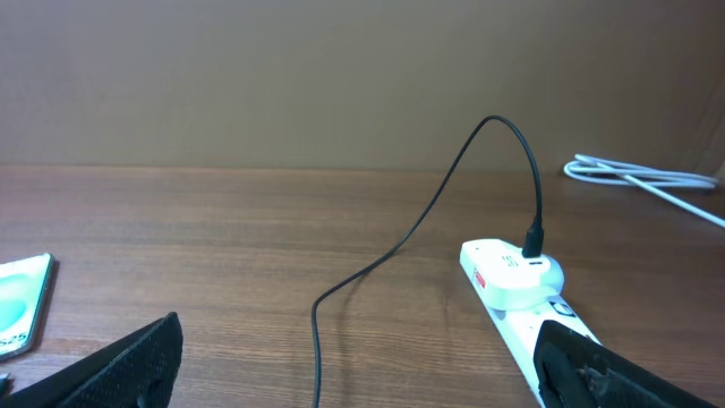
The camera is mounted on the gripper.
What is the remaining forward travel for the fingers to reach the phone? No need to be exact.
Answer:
236mm.
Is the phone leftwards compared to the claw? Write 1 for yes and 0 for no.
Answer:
1
